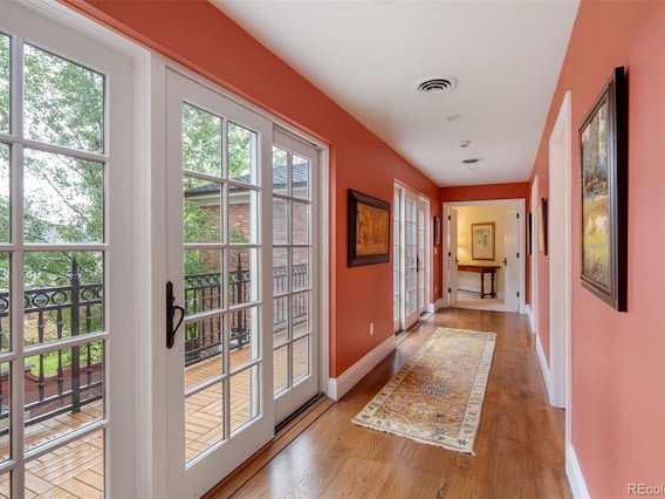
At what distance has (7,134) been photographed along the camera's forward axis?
1096mm

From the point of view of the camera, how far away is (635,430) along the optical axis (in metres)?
1.02

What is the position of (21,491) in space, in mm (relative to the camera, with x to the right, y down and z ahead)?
(-999, 777, 1148)

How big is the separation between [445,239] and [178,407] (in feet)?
20.1

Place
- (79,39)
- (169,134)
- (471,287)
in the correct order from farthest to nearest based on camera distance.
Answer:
(471,287)
(169,134)
(79,39)

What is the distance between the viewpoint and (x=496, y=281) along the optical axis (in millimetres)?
8579

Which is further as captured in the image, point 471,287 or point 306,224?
point 471,287

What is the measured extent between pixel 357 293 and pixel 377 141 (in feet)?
5.34

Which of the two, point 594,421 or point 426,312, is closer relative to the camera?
point 594,421

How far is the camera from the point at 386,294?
403cm

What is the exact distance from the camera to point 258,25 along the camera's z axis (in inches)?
73.0

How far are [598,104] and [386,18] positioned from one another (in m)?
1.05

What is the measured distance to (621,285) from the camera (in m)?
1.06

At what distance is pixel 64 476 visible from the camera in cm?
129

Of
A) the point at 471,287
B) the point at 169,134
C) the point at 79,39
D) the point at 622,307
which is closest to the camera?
the point at 622,307

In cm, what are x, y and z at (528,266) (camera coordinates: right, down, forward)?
(342, 30, 633)

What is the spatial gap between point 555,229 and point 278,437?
252cm

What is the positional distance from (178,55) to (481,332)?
4.81 m

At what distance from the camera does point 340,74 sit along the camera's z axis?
2397 millimetres

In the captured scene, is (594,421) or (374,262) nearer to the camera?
(594,421)

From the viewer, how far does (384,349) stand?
3906mm

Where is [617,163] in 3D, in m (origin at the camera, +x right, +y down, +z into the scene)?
(0.84, -0.25, 1.07)

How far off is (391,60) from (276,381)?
85.7 inches
